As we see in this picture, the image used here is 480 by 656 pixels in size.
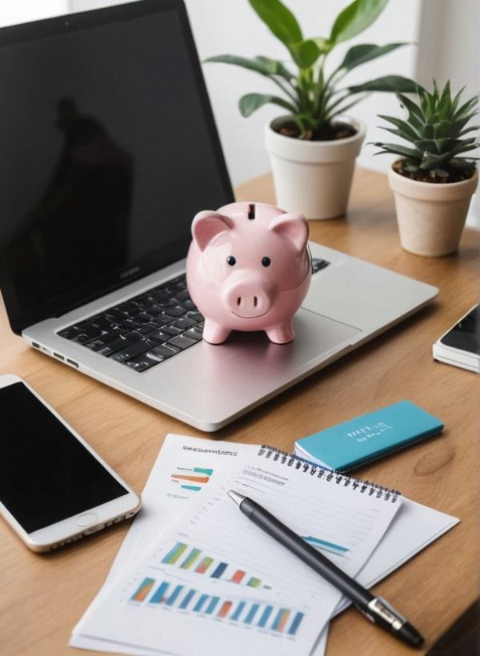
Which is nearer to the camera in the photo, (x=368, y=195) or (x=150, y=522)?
(x=150, y=522)

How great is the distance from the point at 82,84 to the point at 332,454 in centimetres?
53

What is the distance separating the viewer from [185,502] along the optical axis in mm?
722

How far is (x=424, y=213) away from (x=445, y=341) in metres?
0.26

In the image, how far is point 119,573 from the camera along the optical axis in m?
0.65

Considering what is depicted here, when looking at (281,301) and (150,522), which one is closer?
(150,522)

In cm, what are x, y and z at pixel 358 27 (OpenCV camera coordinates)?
(16, -41, 116)

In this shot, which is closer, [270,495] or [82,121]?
[270,495]

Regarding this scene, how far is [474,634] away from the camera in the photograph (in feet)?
2.35

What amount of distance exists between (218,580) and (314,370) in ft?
0.99

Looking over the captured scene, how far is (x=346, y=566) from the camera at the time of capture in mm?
654

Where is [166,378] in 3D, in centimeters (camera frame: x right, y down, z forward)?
(-7, 5, 86)

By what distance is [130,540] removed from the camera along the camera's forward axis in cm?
69

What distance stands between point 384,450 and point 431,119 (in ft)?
1.59

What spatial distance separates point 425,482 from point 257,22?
4.53 ft

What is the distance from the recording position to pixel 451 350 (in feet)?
3.01

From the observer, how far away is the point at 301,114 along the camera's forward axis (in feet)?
4.02

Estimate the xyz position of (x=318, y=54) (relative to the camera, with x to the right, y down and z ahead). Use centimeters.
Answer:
(11, -37, 116)

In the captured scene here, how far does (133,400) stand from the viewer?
867 mm

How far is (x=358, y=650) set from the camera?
59cm

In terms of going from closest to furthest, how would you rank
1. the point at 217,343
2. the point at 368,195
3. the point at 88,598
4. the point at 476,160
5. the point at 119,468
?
the point at 88,598, the point at 119,468, the point at 217,343, the point at 476,160, the point at 368,195

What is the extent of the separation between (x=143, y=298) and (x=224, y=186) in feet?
0.77

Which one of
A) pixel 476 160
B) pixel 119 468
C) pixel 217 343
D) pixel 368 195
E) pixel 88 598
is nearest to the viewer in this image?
pixel 88 598
